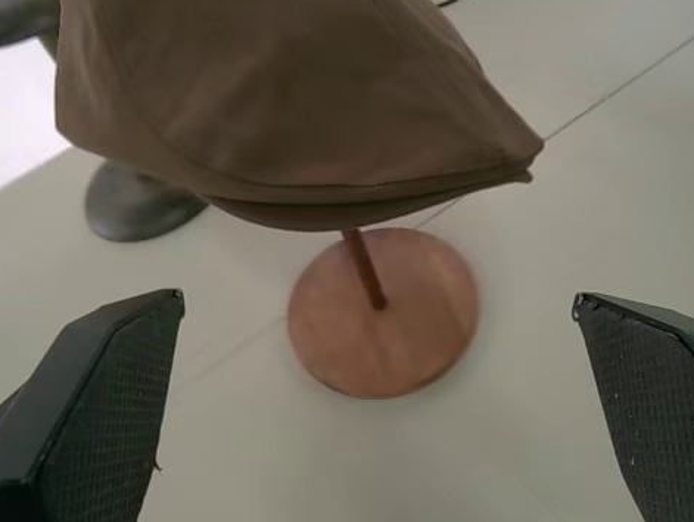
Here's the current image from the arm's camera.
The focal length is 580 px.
Which of the two, the surface at (385,190) or the surface at (289,323), is further from the camera? Use a full sentence.
Comparing how far the surface at (385,190) and the surface at (289,323) are from the camera, the farther is the surface at (289,323).

How much distance separates the camera from the surface at (181,168)? In millimeters, please. Use a full sentence.
The camera is separated from the surface at (181,168) by 197 millimeters.

Depth reading at the surface at (345,351)? In millimeters, please. Use a full sentence.
Seen from the camera, the surface at (345,351) lies at a depth of 401 millimeters.

